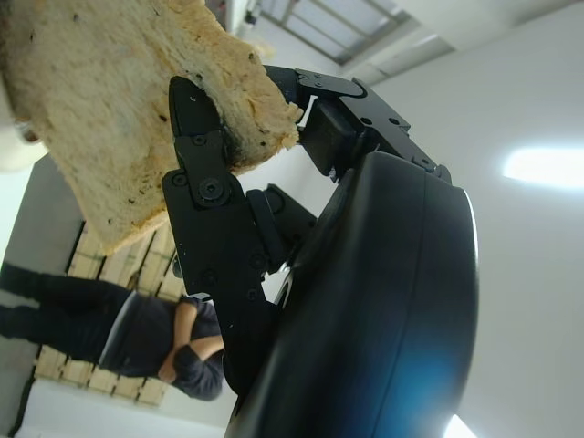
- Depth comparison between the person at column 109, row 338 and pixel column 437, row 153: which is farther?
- pixel column 437, row 153
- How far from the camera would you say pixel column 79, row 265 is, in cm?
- 253.9 cm
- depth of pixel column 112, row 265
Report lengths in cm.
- 268.6 cm
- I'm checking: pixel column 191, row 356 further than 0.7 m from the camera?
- yes
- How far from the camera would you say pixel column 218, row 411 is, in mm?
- 3148 mm
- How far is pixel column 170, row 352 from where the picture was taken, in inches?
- 50.1 in
